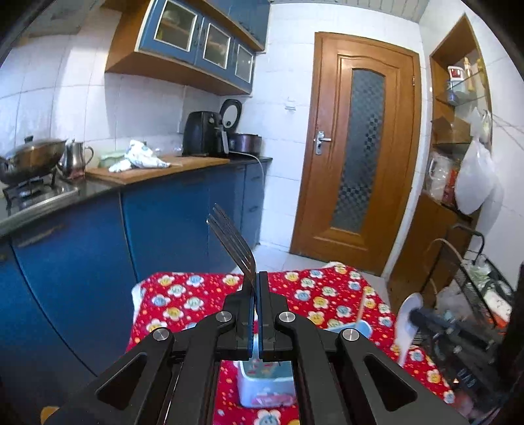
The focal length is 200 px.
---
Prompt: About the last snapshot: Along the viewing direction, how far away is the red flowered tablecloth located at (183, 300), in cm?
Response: 39.3 centimeters

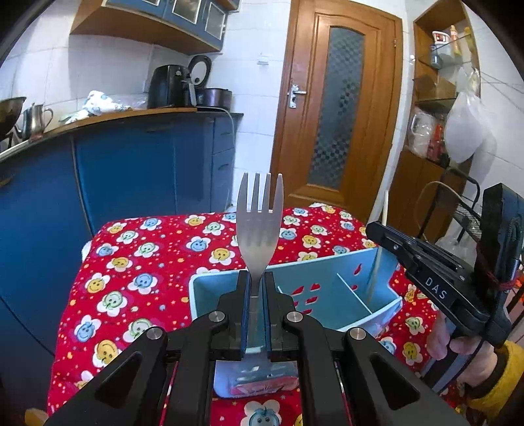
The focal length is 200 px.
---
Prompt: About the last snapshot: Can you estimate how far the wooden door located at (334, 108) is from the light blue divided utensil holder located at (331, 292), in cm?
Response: 138.7 centimeters

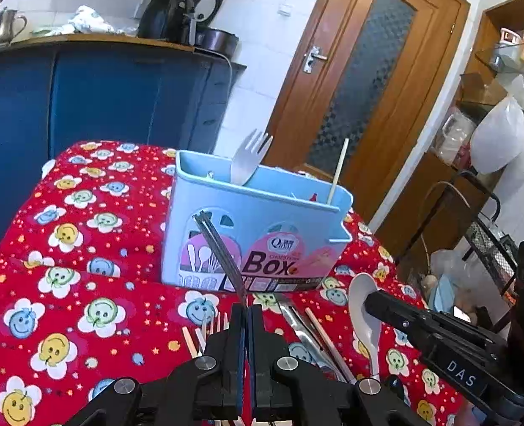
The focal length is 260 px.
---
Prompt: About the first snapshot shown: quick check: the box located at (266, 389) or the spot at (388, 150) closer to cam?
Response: the box located at (266, 389)

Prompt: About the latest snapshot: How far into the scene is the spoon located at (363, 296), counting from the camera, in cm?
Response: 18.3 centimeters

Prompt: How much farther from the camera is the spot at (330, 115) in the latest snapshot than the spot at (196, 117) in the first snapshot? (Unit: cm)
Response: 40.5 centimeters

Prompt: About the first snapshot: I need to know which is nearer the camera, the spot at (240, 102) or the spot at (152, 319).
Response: the spot at (152, 319)

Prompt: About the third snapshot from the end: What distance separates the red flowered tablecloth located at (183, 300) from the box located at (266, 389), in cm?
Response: 27.6 centimeters

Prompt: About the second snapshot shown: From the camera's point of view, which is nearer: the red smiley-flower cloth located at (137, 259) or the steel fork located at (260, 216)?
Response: the steel fork

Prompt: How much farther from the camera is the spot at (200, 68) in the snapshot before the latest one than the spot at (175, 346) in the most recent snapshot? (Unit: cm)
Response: 91.5 centimeters

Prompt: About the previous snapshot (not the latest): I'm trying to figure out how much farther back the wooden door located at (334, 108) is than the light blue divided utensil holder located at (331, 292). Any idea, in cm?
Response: 98.2 centimeters

